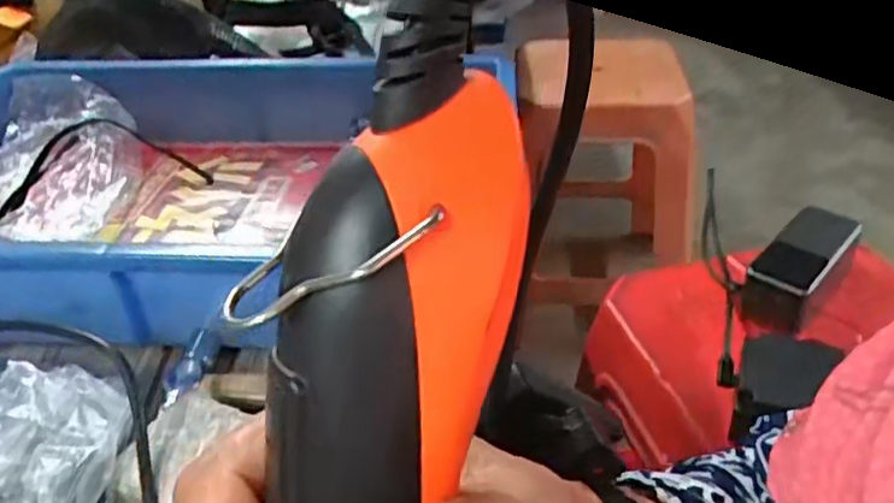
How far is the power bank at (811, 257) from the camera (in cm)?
64.4
